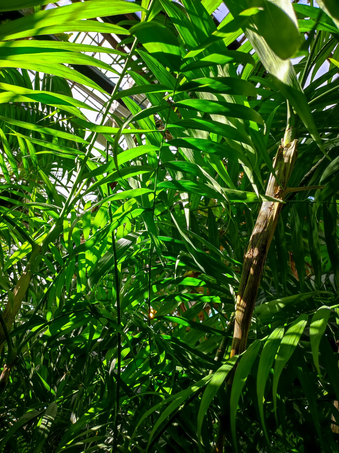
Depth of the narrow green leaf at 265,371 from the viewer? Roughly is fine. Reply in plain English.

Depth: 70 cm.

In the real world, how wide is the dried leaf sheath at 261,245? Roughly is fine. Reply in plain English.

Just about 4 cm.

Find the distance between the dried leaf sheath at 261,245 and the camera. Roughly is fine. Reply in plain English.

It's 82 cm away.

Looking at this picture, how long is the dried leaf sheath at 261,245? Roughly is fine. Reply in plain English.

About 47 cm.

